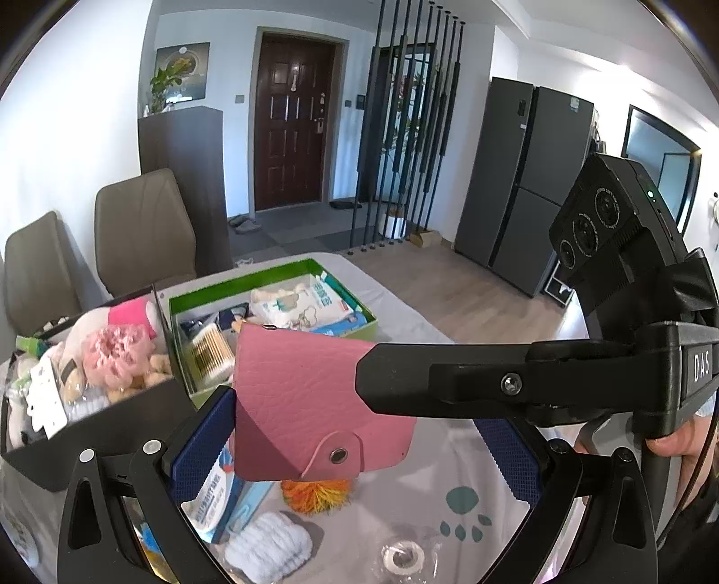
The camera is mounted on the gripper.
Input: At what distance from the camera does the blue-white carton at (225,494) appear? Use cm. Answer in JSON.
Output: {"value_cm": 21}
Input: So is the orange spiky ball at (315,492) further from the camera than 36 centimeters, would you say? Answer in JSON.
Output: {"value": false}
Input: how far behind the point at (495,219), depth-wise, is the point at (259,163)? Use cm. Answer in JSON.
Output: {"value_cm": 50}
Input: Distance from the orange spiky ball at (315,492) to the blue-white carton at (225,494)? Use cm. Answer in JSON.
Output: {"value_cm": 10}
